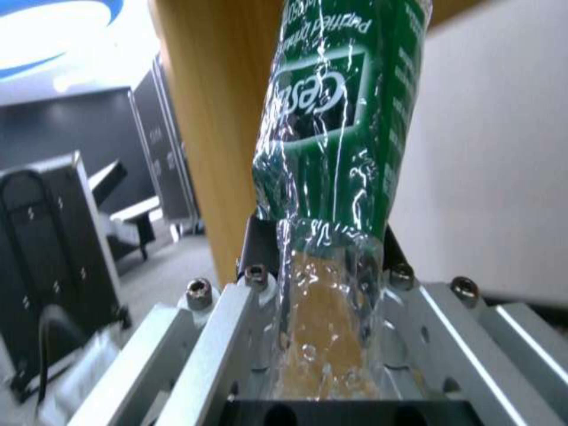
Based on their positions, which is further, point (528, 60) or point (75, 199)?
point (75, 199)

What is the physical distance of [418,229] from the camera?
2.718ft

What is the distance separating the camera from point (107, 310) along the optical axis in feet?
4.231

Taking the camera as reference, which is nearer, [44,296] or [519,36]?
[519,36]

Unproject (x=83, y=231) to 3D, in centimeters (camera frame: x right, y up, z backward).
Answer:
(-87.6, -6.7, -124.1)

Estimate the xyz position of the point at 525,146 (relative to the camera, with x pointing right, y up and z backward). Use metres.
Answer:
(0.514, 0.103, -0.610)

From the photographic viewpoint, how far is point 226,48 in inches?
14.37

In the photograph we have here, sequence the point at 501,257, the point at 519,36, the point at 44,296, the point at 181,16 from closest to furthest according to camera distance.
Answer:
the point at 181,16 → the point at 519,36 → the point at 501,257 → the point at 44,296

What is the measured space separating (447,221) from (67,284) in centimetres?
142.7

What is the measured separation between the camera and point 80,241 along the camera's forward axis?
1.232 m

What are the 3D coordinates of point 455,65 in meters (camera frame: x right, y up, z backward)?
(0.395, 0.252, -0.662)

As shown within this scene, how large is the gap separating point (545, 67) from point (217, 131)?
64.0 centimetres

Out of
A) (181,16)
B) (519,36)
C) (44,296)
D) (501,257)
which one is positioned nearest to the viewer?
(181,16)

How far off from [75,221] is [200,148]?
119.2 centimetres

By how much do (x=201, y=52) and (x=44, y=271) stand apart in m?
1.223

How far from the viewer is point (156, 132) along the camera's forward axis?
223.5 centimetres

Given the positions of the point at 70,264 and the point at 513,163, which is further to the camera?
the point at 70,264

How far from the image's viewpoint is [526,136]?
0.604 meters

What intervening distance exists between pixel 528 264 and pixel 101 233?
1.528 m

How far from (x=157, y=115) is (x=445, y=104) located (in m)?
2.004

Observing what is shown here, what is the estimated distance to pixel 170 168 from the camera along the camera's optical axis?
2.224m

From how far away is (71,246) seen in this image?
47.58 inches

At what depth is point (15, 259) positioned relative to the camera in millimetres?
1082
